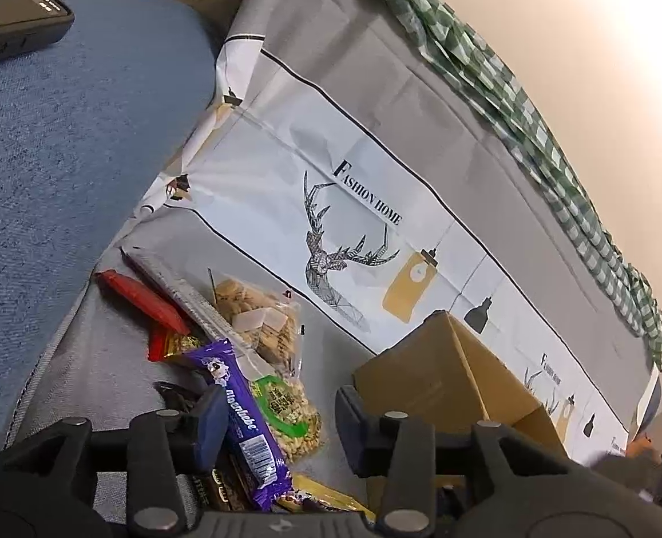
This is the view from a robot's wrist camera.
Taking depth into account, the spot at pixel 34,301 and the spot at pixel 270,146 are 51.0 centimeters apart.
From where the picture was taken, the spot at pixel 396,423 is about 9.6 centimeters away.
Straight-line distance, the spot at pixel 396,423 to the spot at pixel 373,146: 57.1 centimeters.
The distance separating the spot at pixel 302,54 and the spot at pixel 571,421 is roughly 102.3 centimeters.
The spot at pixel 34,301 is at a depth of 9.5 centimeters.
